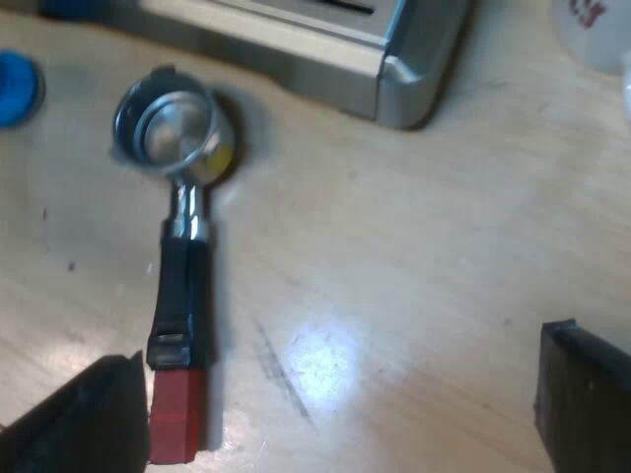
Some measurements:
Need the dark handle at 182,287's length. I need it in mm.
69 mm

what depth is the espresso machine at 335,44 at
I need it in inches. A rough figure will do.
12 in

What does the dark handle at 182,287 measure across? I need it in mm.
30 mm

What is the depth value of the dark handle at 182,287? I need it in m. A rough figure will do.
0.32 m

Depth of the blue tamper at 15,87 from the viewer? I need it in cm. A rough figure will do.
37 cm

